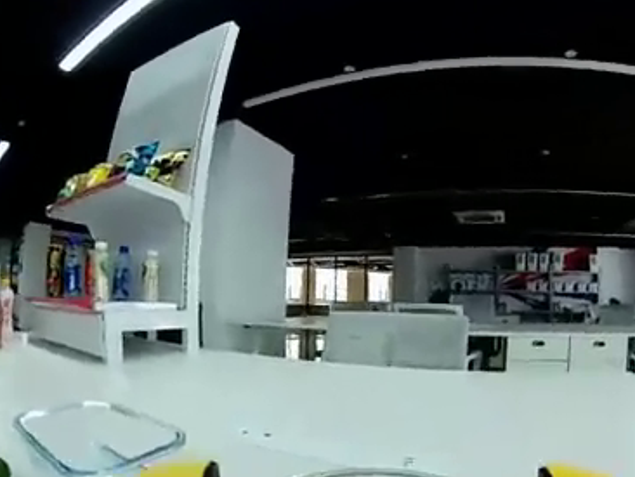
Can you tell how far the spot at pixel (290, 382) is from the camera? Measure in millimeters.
788 mm
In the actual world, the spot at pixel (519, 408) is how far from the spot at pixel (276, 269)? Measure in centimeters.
317.2 cm
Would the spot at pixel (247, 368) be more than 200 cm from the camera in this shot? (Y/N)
N
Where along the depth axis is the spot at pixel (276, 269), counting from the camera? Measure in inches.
141.5 in
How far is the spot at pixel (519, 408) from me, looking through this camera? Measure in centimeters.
51.0 cm
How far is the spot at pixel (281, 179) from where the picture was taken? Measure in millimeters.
3788 mm
